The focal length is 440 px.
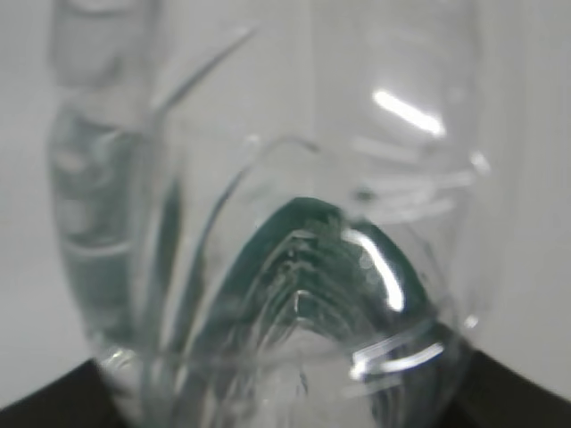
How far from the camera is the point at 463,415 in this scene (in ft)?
0.199

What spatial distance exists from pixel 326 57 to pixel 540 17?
155 millimetres

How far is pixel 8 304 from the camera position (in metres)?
0.333

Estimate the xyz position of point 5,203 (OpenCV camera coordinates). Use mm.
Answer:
(-201, 4, 315)

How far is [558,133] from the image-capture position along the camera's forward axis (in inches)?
12.55

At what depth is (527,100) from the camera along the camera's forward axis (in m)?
0.325

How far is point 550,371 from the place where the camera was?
1.073 ft

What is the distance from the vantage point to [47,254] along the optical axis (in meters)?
0.371

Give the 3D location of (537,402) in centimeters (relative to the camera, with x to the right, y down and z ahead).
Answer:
(3.6, 2.9, 6.4)

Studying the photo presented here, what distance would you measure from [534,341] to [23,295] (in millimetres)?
396

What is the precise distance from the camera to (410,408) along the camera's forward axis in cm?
8.5

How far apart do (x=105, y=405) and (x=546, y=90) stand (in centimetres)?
35.1

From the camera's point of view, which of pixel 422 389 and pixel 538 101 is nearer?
pixel 422 389

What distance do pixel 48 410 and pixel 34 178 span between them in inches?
12.74

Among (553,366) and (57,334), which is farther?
(57,334)

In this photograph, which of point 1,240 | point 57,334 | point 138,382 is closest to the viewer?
point 138,382

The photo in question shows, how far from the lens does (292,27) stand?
1.076 feet

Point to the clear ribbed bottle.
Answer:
(268, 224)
